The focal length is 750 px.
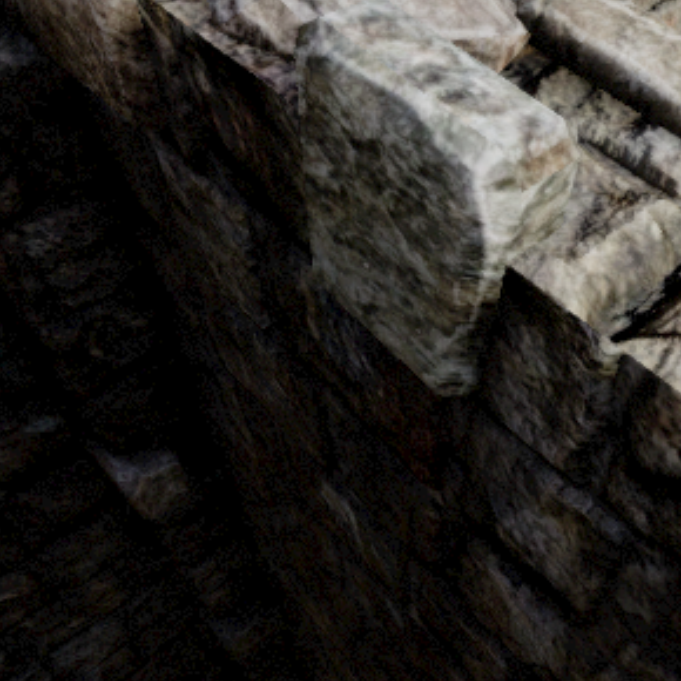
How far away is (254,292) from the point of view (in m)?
1.79

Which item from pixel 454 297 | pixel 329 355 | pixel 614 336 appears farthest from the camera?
pixel 329 355

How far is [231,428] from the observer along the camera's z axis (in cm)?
274

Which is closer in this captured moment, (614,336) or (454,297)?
(614,336)

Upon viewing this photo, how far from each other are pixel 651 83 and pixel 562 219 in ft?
1.22

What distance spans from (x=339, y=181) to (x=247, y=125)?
312mm

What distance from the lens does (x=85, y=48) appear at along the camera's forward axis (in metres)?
1.63

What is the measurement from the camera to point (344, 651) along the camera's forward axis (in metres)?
3.28

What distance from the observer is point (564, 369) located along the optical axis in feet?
3.24

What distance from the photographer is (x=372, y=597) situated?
8.20ft

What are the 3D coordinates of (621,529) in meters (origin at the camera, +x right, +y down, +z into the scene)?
(0.43, 0.29, 1.07)

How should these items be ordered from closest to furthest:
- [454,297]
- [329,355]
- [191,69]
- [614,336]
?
[614,336], [454,297], [191,69], [329,355]

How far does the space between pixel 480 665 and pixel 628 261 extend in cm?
142

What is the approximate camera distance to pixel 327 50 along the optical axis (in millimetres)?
1040

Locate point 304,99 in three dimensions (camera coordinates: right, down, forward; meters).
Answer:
(-0.04, -0.33, 1.11)

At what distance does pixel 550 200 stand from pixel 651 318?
0.20m

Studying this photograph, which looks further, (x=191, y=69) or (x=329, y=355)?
(x=329, y=355)

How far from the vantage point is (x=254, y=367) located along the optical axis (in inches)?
83.0

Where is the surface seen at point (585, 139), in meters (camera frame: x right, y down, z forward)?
(0.39, -0.31, 1.16)

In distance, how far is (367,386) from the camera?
5.11 feet

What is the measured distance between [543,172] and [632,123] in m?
0.39

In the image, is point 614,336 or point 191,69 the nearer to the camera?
point 614,336

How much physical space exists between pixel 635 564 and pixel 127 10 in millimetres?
1295
